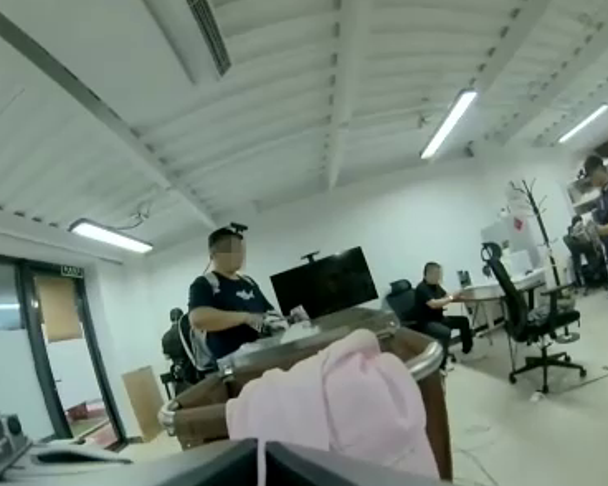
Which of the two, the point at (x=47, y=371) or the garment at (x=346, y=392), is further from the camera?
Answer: Farther: the point at (x=47, y=371)
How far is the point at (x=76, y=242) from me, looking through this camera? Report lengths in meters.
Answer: The camera is 2.489 m from the point at (x=76, y=242).
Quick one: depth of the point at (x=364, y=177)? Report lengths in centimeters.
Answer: Roughly 395.6 cm.
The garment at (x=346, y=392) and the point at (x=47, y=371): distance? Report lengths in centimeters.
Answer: Approximately 340.4 cm.
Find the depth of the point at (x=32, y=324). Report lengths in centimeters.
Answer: It's about 171.0 cm away.
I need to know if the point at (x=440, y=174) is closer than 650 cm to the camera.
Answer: Yes.
